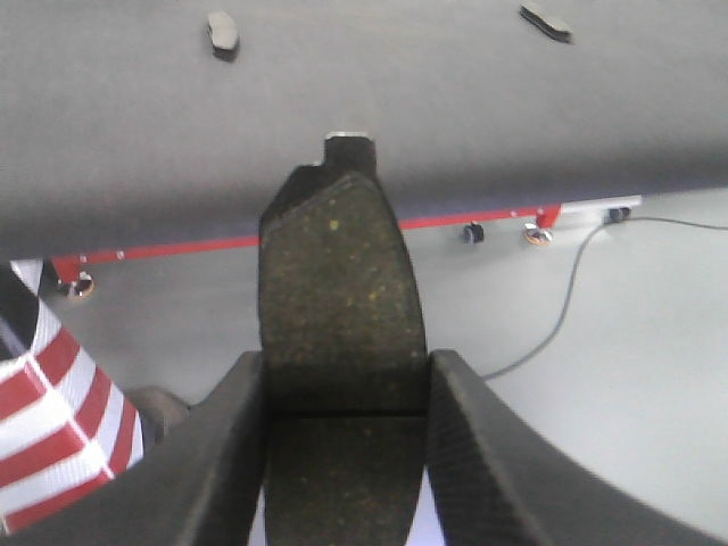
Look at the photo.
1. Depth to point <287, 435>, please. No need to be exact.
~0.12 metres.
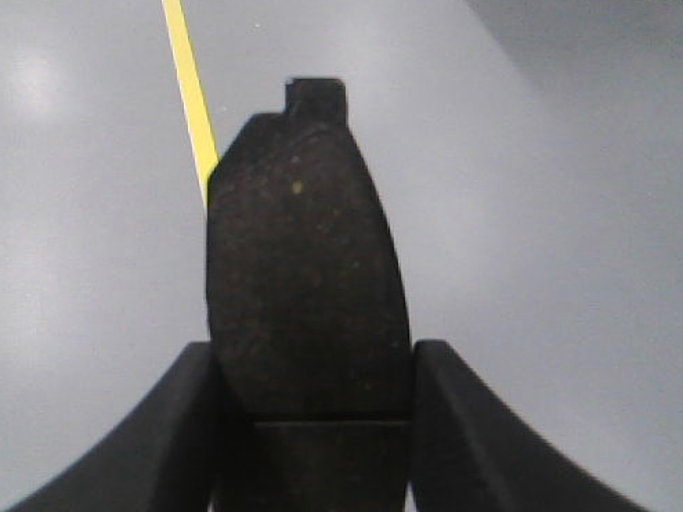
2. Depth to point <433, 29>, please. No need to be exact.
~2.23 metres.
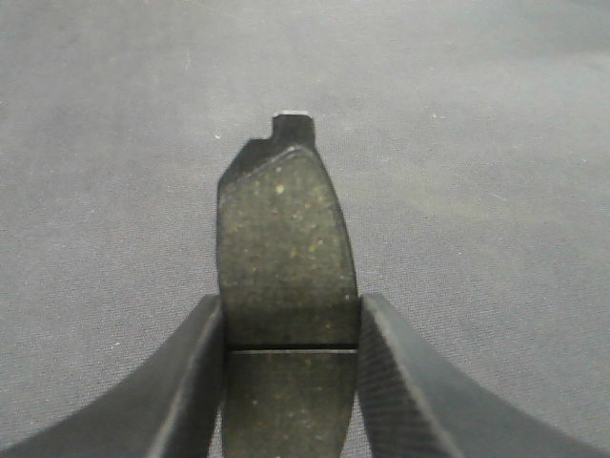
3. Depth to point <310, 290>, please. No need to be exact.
~0.12 metres.
